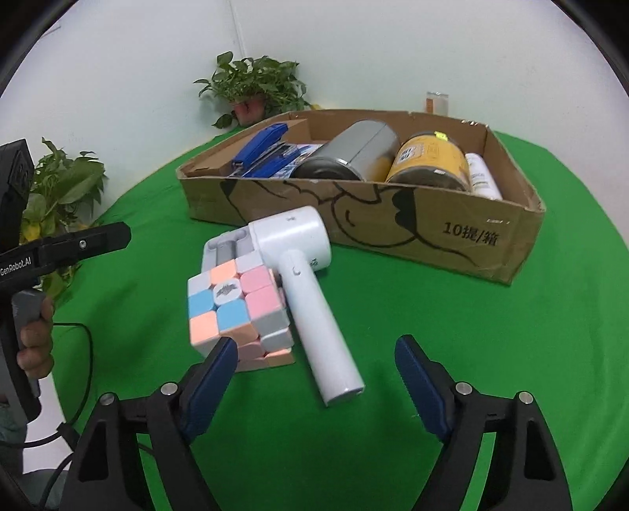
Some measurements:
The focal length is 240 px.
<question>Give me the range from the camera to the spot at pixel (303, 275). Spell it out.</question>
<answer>Sixteen centimetres.</answer>
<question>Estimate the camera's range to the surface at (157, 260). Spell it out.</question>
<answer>Twenty-five centimetres.</answer>
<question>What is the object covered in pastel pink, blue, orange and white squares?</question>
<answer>A puzzle cube</answer>
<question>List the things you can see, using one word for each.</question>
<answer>Box, cube, cans, stapler, plants, table, gripper, hand, cable, wall</answer>
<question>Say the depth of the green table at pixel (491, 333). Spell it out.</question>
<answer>Thirteen centimetres.</answer>
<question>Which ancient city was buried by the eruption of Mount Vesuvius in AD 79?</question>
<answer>The Roman city of Pompeii was buried by that eruption.</answer>
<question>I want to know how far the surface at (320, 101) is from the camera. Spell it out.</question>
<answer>Eighty centimetres.</answer>
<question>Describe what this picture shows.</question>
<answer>A black two-fingered gripper faces a pastel puzzle cube and a white T-shaped object on a green surface, with a cardboard box of cans and other items behind them and leafy plants nearby.</answer>
